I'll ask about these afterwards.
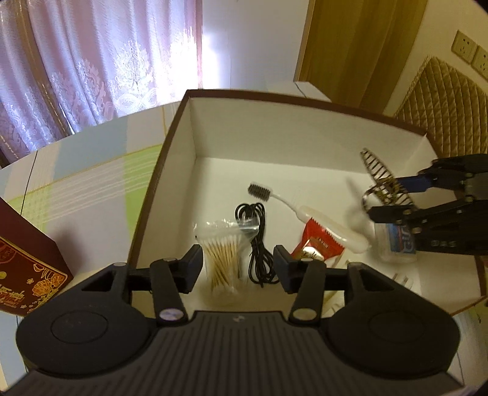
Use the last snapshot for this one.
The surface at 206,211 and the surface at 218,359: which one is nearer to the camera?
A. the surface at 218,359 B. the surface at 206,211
A

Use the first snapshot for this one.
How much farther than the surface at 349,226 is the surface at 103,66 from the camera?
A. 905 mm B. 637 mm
B

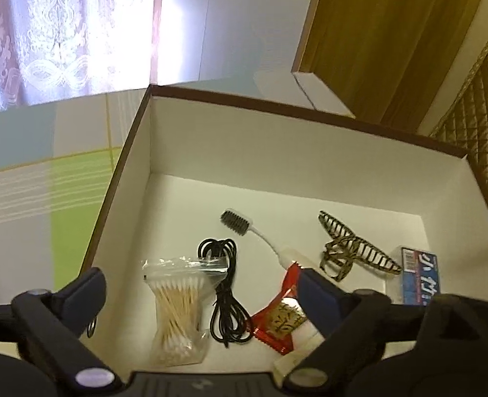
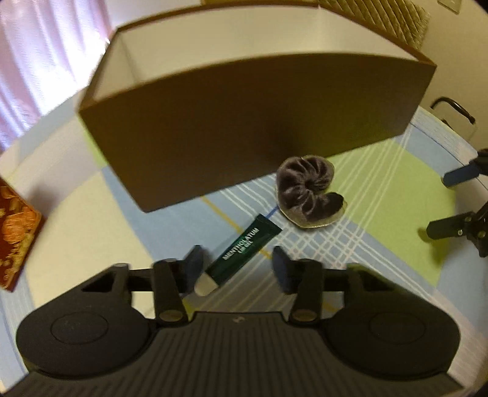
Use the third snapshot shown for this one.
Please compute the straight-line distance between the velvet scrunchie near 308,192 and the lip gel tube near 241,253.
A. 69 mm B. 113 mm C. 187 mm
A

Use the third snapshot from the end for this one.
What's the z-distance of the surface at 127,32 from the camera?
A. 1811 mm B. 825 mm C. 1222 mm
B

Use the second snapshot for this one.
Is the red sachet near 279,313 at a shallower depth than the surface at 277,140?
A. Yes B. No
A

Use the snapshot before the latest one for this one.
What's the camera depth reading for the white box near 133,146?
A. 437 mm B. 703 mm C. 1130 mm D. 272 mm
D

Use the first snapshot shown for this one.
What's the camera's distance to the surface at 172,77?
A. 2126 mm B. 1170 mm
B

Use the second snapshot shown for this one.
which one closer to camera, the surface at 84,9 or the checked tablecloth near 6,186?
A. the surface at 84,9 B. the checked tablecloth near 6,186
B

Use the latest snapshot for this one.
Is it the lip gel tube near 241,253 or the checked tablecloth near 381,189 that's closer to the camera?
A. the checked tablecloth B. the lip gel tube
B

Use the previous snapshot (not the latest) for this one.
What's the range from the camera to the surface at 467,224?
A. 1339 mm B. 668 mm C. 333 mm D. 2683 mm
C

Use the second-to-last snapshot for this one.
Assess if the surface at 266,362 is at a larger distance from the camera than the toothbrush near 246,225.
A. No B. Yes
A

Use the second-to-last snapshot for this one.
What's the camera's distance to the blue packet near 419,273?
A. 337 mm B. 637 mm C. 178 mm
A

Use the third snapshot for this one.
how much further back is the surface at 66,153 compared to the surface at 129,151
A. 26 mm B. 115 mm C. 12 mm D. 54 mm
B

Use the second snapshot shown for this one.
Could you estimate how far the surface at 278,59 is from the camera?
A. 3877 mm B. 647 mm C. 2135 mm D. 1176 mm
B

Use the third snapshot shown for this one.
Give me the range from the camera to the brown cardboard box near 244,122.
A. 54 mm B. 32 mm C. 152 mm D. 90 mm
C

